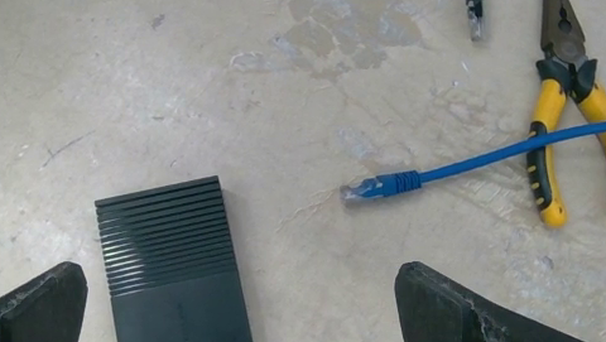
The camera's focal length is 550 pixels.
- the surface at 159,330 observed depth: 25.8cm
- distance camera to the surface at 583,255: 31.4cm
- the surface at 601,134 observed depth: 32.8cm
